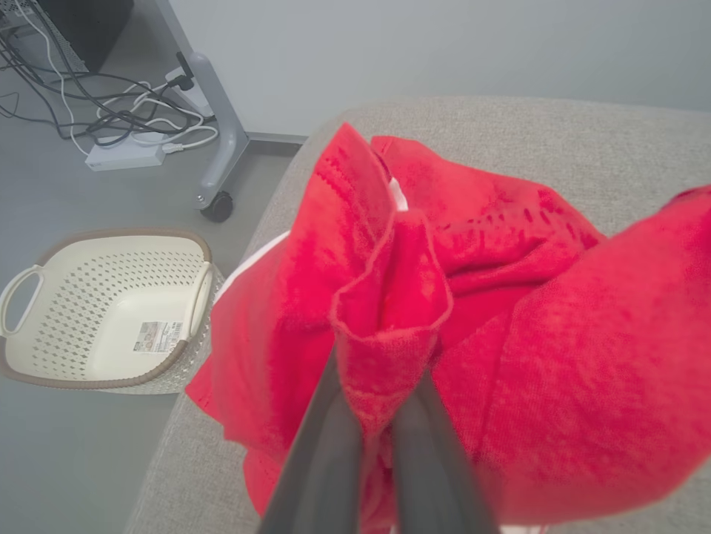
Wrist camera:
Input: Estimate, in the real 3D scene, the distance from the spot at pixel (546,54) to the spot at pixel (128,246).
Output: About 69.4 centimeters.
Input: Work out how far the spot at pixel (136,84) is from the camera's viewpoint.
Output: The camera is 110.5 centimeters from the spot at pixel (136,84).
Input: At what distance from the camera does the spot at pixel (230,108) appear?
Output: Depth: 74.0 centimeters.
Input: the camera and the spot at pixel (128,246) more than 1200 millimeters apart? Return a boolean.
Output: False
